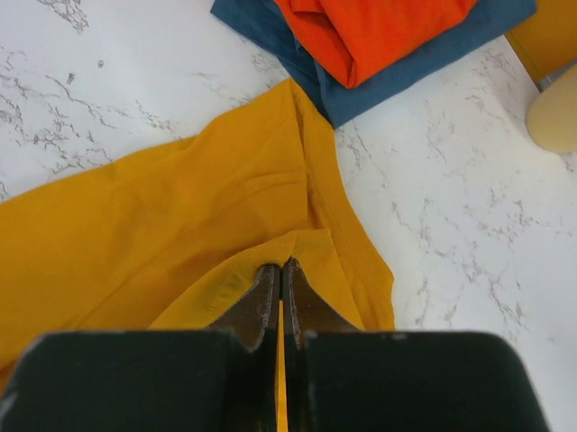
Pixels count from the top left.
point <254, 200> depth from viewpoint (centimetres): 27.8
point <106, 309> distance from viewpoint (centimetres): 25.6
lens-to-point <278, 38> distance (centimetres): 30.7
proximity winner point <149, 385> vs point <363, 128>: point <149, 385>
point <345, 68> camera distance (centimetres): 27.7
